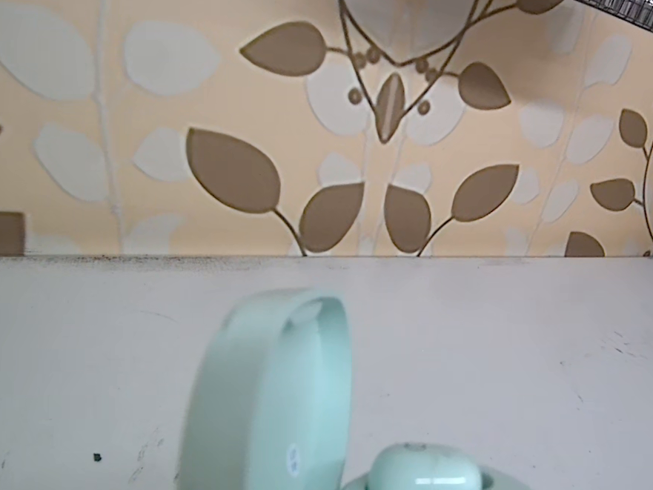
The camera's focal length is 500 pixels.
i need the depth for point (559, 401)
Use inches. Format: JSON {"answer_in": 17.0}
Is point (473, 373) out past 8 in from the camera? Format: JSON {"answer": true}
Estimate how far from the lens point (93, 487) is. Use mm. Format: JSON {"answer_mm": 332}
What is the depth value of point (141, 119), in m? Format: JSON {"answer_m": 0.547}
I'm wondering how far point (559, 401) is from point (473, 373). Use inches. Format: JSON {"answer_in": 3.4}
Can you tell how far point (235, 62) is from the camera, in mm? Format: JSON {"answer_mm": 541}
